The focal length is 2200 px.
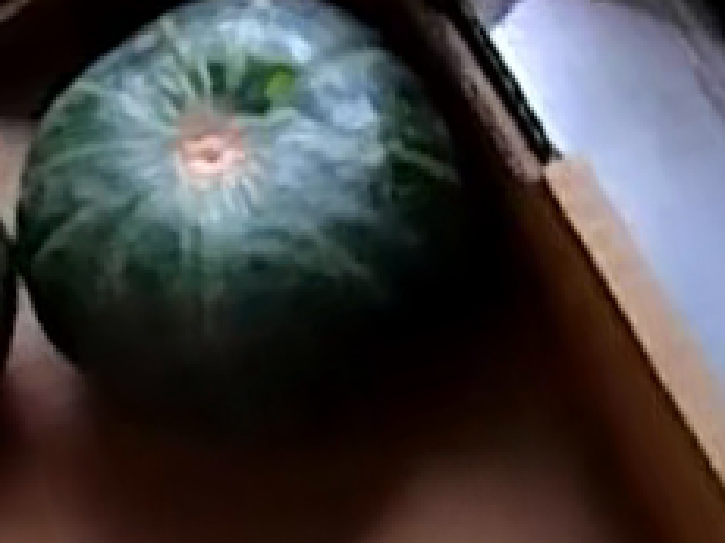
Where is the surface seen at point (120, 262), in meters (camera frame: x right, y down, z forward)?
(-0.046, -0.002, 0.429)

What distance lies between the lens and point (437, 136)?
0.442 m

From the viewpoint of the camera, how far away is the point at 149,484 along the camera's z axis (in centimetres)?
46.2

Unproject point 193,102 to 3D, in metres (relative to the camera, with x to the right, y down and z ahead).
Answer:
(-0.033, -0.033, 0.440)

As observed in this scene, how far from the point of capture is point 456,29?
0.444 meters

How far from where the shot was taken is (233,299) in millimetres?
425

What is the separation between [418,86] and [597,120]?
0.063 meters

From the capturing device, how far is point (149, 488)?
1.517 ft

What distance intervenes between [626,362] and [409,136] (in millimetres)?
68

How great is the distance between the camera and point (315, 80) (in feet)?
1.446

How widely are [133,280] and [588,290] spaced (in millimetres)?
88

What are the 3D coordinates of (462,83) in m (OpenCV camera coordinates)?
(0.020, -0.038, 0.441)

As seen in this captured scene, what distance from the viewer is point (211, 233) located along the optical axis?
42.5 centimetres

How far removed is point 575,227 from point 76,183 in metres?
0.099

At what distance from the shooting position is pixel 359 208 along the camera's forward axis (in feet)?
1.403

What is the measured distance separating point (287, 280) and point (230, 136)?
0.107 feet

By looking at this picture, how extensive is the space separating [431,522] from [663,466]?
2.65 inches

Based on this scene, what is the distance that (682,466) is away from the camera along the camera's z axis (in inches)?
15.63
